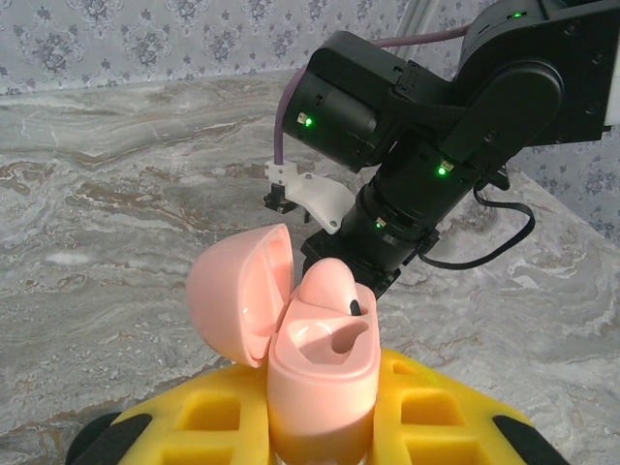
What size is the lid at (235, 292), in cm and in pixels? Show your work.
Physical size: about 2.6 cm
Edges: (214, 349), (261, 228)
Apparent size = sqrt((261 - 214)^2 + (349 - 228)^2) = 130 px
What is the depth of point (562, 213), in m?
0.603
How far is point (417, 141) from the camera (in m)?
0.227
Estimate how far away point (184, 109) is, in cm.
51.9
